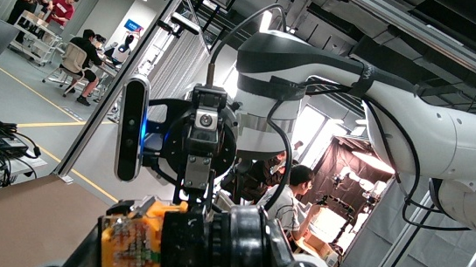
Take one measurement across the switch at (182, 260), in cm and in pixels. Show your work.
Real size: about 1.8 cm
Edges: (161, 260), (207, 260)
Apparent size = 207 - 161 = 46 px
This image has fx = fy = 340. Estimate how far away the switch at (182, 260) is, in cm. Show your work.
Distance from the camera = focal length * real size / apparent size = 340 * 1.8 / 46 = 13.3 cm
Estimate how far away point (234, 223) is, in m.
0.139
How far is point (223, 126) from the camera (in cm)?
31.7
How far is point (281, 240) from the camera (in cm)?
13.3
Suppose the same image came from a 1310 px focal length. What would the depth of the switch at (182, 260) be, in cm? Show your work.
Distance from the camera = focal length * real size / apparent size = 1310 * 1.8 / 46 = 51.3 cm
